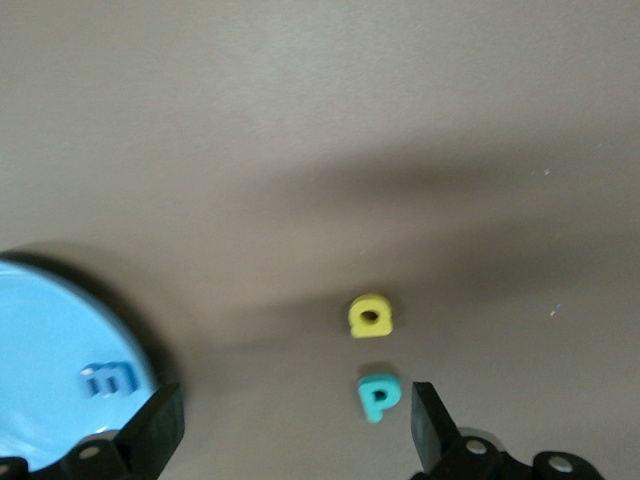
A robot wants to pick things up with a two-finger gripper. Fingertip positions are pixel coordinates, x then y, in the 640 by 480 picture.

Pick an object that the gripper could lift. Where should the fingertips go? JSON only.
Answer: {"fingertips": [[347, 399], [417, 389]]}

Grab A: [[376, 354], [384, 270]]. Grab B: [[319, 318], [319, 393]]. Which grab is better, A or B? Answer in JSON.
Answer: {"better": "A", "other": "misses"}

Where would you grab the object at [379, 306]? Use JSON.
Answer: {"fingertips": [[332, 313], [409, 312]]}

